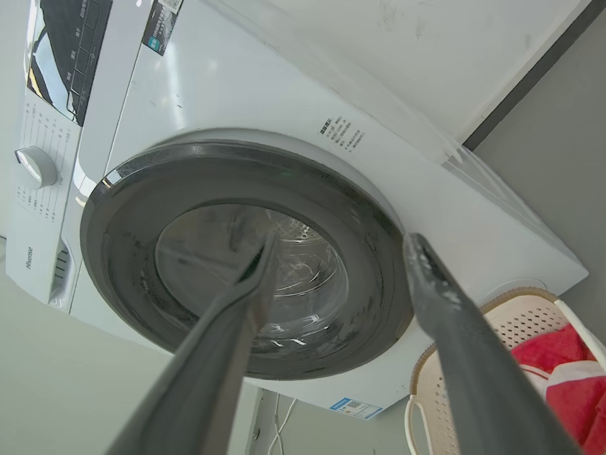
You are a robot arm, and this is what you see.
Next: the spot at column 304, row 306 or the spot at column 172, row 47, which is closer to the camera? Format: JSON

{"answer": "spot at column 172, row 47"}

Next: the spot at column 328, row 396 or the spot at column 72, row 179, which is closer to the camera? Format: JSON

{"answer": "spot at column 72, row 179"}

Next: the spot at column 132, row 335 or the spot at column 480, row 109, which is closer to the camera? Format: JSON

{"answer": "spot at column 132, row 335"}

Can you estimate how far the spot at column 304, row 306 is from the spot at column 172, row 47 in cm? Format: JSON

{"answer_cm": 44.6}

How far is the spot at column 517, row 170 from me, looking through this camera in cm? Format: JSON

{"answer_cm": 74.0}

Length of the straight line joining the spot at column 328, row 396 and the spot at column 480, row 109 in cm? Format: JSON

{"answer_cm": 90.9}

